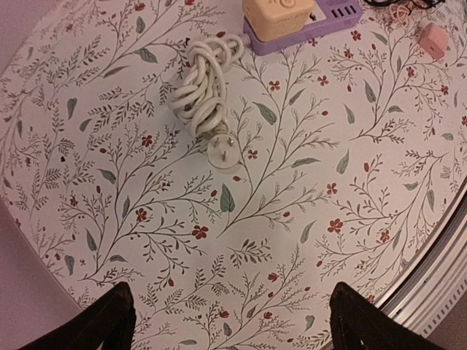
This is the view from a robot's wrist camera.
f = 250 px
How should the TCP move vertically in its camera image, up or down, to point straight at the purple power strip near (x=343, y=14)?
Up.

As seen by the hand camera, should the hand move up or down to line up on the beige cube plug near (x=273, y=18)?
Up.

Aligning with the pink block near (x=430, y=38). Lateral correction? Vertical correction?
Right 11 inches, then up 6 inches.

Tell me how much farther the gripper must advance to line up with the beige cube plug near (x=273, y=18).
7 inches.

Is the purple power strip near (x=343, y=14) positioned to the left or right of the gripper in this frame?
Right.

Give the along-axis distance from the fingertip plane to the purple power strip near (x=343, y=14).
10 inches.

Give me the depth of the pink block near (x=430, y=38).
10 inches.

